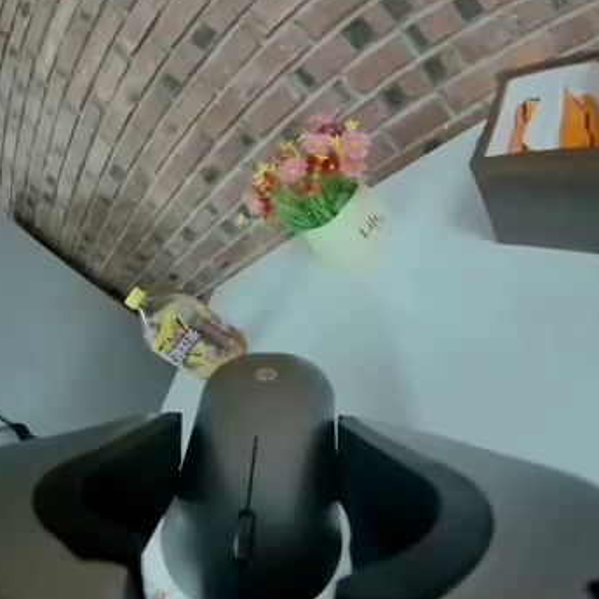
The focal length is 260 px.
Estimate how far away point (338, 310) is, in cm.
33.7
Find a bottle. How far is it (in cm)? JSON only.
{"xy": [178, 335], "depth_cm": 37.6}
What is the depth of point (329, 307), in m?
0.353
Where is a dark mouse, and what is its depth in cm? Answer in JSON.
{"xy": [253, 505], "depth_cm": 6.2}
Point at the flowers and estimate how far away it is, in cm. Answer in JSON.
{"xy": [319, 181], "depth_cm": 31.2}
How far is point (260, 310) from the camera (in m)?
0.497
